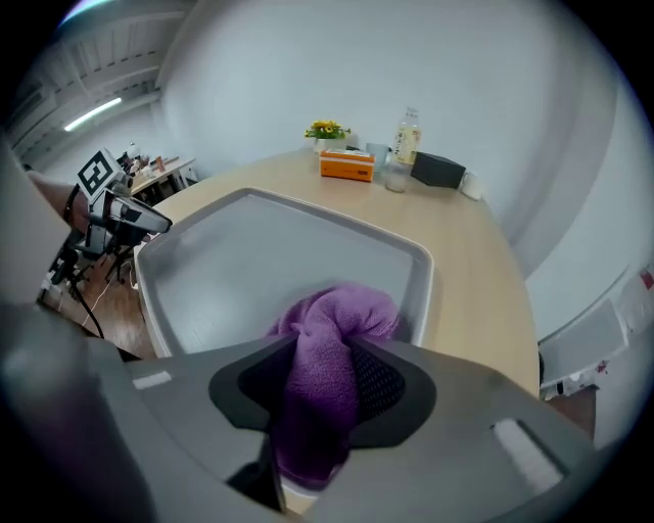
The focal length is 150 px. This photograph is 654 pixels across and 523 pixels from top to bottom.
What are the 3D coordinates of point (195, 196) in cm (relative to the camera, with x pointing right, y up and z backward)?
(-39.4, 18.8, -36.2)

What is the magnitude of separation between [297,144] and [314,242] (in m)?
1.04

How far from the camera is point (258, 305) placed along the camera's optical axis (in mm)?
143

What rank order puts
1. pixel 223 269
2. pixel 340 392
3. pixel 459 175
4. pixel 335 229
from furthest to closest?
pixel 459 175 > pixel 335 229 > pixel 223 269 > pixel 340 392

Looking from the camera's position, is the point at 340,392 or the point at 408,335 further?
the point at 408,335

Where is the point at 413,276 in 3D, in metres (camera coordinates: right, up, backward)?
(0.105, -0.021, -0.170)

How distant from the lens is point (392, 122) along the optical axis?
0.55 meters

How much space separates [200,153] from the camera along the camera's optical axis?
1677mm

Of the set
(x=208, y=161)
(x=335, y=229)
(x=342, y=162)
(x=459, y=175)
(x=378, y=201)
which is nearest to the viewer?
(x=335, y=229)

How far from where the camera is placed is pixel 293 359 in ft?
0.28

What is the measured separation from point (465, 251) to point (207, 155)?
2.77m

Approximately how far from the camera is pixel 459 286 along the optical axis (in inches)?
7.00

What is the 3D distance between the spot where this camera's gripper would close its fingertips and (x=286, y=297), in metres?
0.06

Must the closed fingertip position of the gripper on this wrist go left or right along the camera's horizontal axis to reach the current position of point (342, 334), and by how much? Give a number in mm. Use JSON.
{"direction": "right", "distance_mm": 18}

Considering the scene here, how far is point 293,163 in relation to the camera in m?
0.56

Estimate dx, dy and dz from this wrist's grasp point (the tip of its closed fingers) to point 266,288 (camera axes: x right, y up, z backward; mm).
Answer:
(-58, 21, -50)

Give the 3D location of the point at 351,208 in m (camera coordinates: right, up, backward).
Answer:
(0.050, 0.103, -0.304)

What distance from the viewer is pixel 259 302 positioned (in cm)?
14.5

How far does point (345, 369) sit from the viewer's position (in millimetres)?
82

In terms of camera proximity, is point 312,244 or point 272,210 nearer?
point 312,244

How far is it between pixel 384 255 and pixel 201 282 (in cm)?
23.2

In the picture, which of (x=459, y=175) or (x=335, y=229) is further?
(x=459, y=175)

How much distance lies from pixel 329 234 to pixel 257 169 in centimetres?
51.0

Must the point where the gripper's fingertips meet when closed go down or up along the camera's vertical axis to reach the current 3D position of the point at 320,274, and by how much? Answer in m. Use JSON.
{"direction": "up", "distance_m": 0.036}

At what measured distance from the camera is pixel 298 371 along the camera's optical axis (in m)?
0.08

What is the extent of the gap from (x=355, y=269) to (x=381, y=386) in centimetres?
12.7

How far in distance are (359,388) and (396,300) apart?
0.314ft
